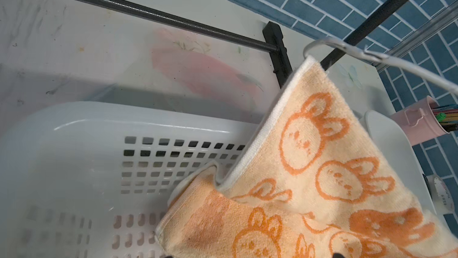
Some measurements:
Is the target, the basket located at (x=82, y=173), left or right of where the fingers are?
Left.
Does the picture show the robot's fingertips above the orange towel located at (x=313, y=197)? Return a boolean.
False.
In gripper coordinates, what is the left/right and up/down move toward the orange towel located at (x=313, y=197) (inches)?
2.2 in right, 1.6 in down.
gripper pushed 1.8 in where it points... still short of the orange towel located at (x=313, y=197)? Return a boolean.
True
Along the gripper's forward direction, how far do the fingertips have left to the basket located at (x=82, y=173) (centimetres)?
Roughly 4.5 cm.
